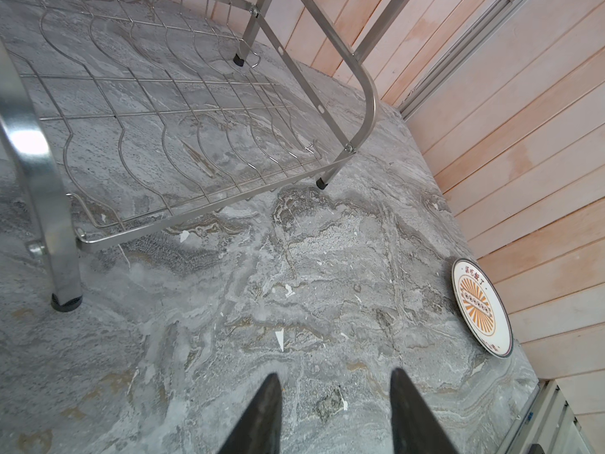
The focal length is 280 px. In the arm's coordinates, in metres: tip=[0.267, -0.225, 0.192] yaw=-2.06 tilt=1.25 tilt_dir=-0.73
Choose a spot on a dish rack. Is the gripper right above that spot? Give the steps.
Dish rack: at (162, 94)
Where the gripper would land: (192, 433)
Offset right in the image ≈ -0.130 m
Offset up in the image ≈ 0.292 m
Image right, in the arm's axes = (cos(yaw), sin(yaw)) = (cos(-2.06), sin(-2.06)) = (-0.470, -0.883)
Image up, in the arm's axes = (-sin(yaw), cos(yaw)) = (0.883, -0.470)
Move = offset right × image right + offset up × image up = -0.130 × (-0.470, -0.883) + 0.292 × (0.883, -0.470) = (0.319, -0.022) m
Target = tip + move = (0.267, -0.225) + (0.319, -0.022) = (0.586, -0.247) m
Distance to move = √(0.319² + (-0.022)²) = 0.320 m
Lined up (within 0.02 m)? 0.320 ≥ 0.02, so no
